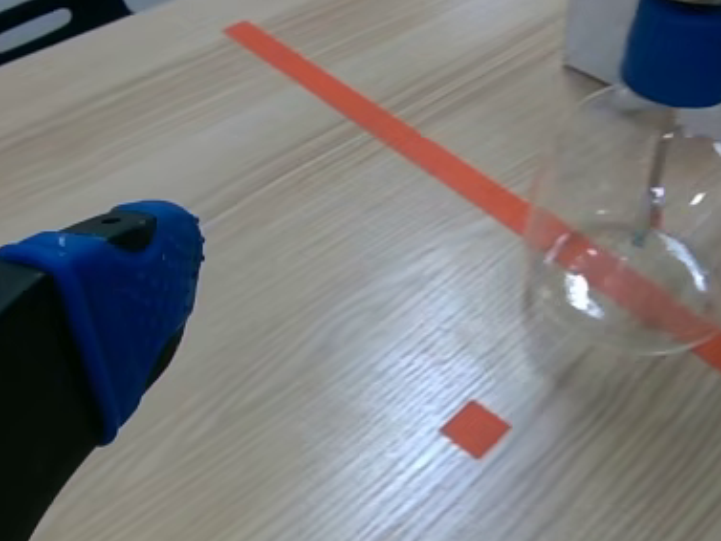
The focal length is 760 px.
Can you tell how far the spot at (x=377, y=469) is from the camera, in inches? That's 10.8 in.
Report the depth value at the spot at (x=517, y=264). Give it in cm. 33.6 cm from the camera.
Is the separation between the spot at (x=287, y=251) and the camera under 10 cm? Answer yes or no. No.
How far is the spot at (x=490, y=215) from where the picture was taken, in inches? The depth is 14.1 in.
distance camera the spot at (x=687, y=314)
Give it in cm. The depth is 27.1 cm.
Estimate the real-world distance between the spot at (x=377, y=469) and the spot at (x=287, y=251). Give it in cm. Roughly 11.8 cm in a straight line.
